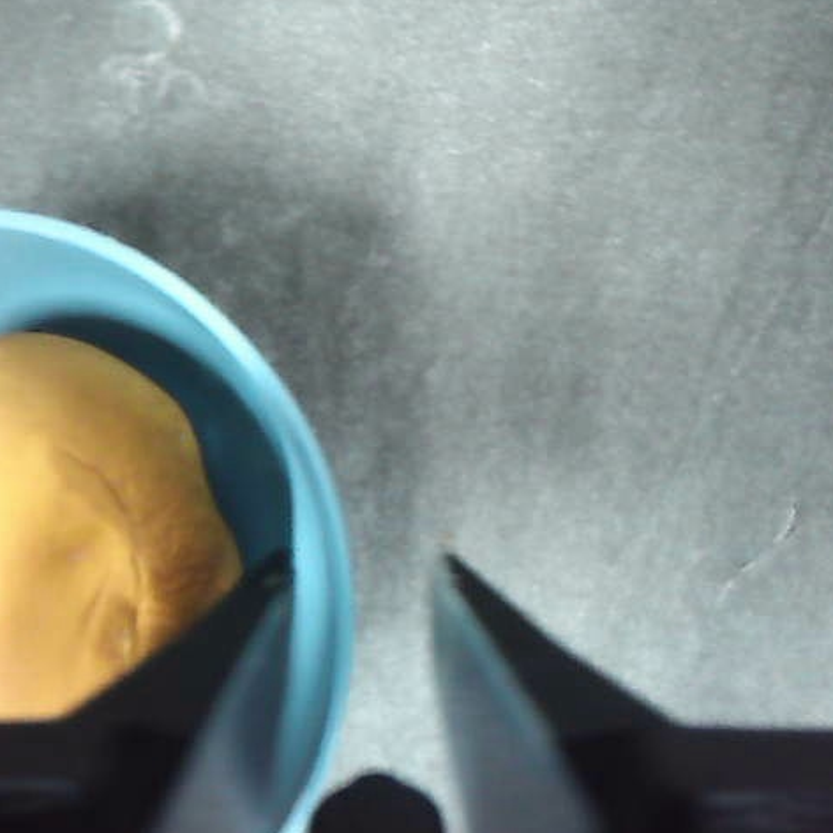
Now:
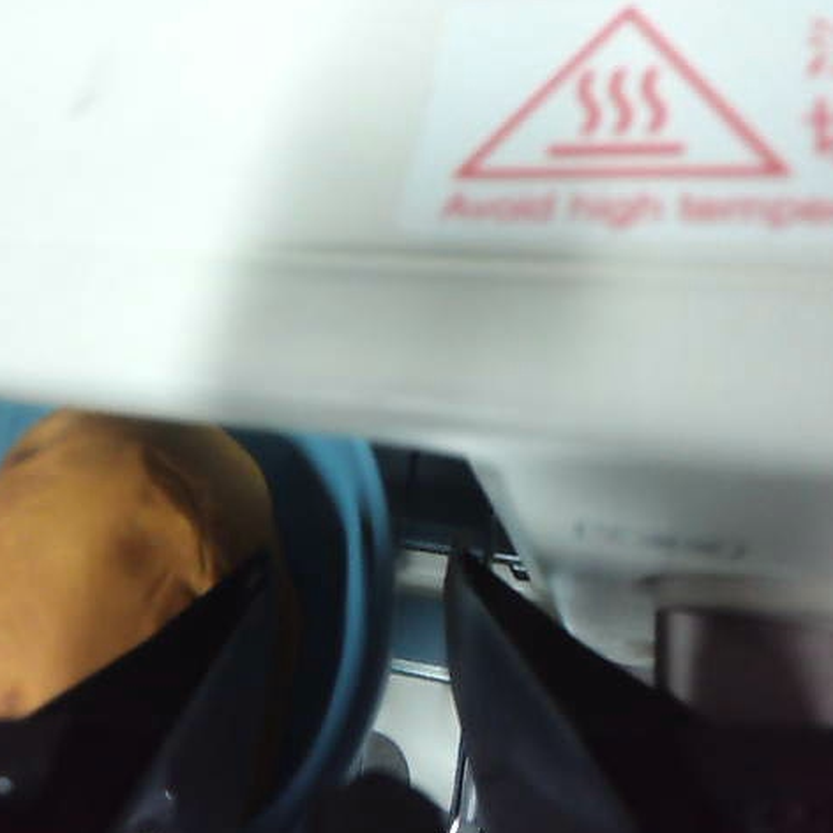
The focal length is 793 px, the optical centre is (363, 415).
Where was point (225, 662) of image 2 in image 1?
on the gripper
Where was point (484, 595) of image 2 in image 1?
on the gripper
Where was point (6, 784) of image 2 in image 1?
on the gripper
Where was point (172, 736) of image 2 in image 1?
on the gripper
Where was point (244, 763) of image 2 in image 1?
on the gripper
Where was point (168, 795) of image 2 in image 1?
on the gripper
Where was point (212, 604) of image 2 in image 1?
on the gripper
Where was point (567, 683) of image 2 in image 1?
on the gripper
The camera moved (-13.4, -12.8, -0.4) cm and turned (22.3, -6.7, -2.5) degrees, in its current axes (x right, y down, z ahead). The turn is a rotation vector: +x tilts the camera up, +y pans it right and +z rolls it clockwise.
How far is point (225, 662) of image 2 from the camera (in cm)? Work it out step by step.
In image 1: it moves with the camera, so can't triangulate
Depth ~ 9.6 cm
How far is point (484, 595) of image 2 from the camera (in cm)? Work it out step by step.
In image 1: it moves with the camera, so can't triangulate
Depth ~ 11.2 cm
